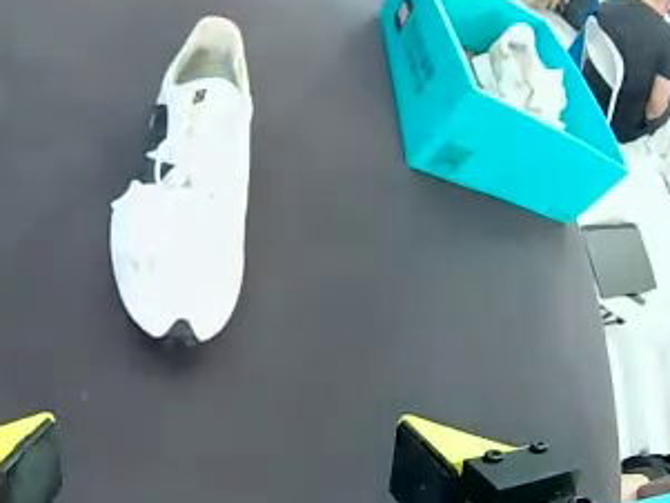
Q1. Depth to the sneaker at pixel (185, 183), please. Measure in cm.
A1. 33.3 centimetres.

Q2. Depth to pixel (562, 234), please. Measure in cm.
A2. 64.6 centimetres.

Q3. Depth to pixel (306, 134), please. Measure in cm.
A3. 51.9 centimetres.

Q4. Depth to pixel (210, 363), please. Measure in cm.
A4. 35.1 centimetres.

